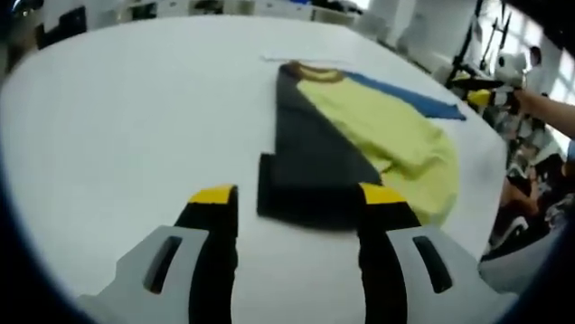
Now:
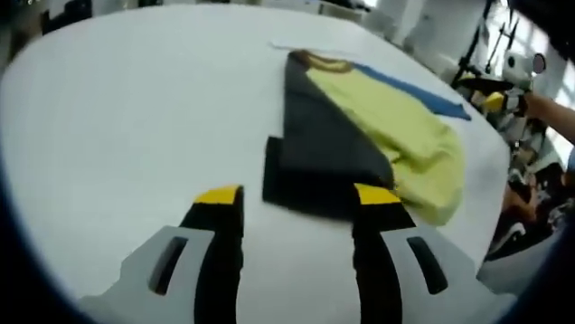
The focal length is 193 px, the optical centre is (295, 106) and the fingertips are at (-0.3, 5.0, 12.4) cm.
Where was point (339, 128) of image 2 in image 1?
[329, 141]
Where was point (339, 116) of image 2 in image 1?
[329, 129]
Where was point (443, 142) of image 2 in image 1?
[436, 147]
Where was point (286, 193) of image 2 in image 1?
[279, 208]
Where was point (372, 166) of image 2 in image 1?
[362, 177]
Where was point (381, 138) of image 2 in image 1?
[372, 149]
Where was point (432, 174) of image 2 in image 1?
[424, 180]
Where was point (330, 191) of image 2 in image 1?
[323, 204]
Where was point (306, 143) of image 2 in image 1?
[297, 159]
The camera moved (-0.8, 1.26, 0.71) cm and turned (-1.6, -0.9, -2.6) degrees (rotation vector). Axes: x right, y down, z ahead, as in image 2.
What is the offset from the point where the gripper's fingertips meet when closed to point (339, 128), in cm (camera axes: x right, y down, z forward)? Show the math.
Match in image 1: (329, 141)
Lens distortion: small
Without the rotation = (329, 141) rotated by (1.6, 0.9, 2.6) degrees = (330, 137)
Parallax in x = 330 - 339 = -9 px, too small to triangulate
Estimated depth ~ 21.7 cm
Right of the camera ~ 5.1 cm
Down from the camera ~ 2.5 cm
Offset = (right, down, depth) - fingertips = (5.1, 2.5, 21.7) - (-0.3, 5.0, 12.4) = (5.4, -2.5, 9.3) cm
Would the fingertips close on that exact spot? no
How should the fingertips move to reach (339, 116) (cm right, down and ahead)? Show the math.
Match in image 1: (329, 129)
Lens distortion: small
Without the rotation = (329, 129) rotated by (1.6, 0.9, 2.6) degrees = (331, 125)
Parallax in y = 125 - 116 = 9 px, too small to triangulate
Estimated depth ~ 23.7 cm
Right of the camera = (x - centre x) * depth / focal length = (339 - 295) * 23.7 / 193 = 5.4 cm
Down from the camera = (y - centre y) * depth / focal length = (116 - 106) * 23.7 / 193 = 1.2 cm
Offset = (right, down, depth) - fingertips = (5.4, 1.2, 23.7) - (-0.3, 5.0, 12.4) = (5.7, -3.8, 11.3) cm
Would the fingertips close on that exact spot? no
